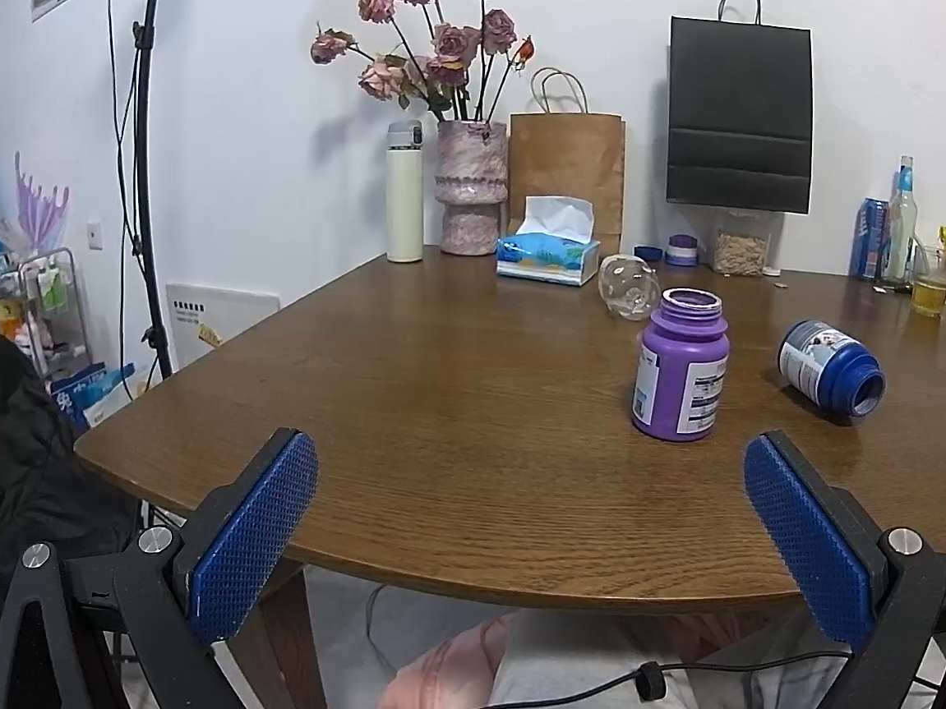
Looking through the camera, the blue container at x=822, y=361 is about 365 millimetres away.
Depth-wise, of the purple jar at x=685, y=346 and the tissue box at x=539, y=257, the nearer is the purple jar.
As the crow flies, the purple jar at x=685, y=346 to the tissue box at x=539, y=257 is 429 millimetres.
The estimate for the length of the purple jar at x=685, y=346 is 110 millimetres.
